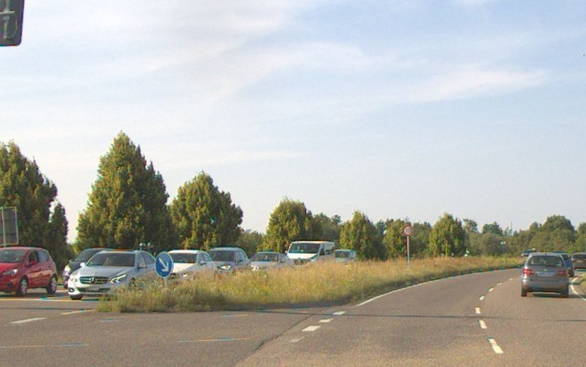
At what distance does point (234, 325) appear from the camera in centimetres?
2380

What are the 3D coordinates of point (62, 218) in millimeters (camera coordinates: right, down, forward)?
(-13484, 2023, 69217)

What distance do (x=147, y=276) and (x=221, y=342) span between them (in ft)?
32.1

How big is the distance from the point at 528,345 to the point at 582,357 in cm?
238

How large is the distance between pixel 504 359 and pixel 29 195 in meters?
54.9

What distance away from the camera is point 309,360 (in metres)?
16.2

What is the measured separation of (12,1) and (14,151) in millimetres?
42108

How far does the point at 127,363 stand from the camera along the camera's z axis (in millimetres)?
15868

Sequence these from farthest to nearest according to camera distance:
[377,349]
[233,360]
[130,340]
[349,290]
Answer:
[349,290], [130,340], [377,349], [233,360]

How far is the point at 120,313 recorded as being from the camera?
27071 millimetres

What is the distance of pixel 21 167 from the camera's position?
229ft

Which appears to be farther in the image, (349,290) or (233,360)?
(349,290)

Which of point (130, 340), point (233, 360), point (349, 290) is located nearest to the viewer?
point (233, 360)

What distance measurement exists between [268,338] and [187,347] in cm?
226

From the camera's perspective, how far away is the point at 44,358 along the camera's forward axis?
16606mm

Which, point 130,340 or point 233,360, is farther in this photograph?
point 130,340

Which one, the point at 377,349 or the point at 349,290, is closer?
the point at 377,349

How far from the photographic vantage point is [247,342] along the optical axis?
19454 millimetres

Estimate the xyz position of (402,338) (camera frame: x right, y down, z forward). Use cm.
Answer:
(197, 266, 2061)

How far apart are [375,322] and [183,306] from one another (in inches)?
205

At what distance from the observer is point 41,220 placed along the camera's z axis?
225 ft

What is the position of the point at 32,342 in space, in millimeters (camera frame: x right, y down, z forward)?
(-4241, 2488, 19207)

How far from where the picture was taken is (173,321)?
80.3 ft
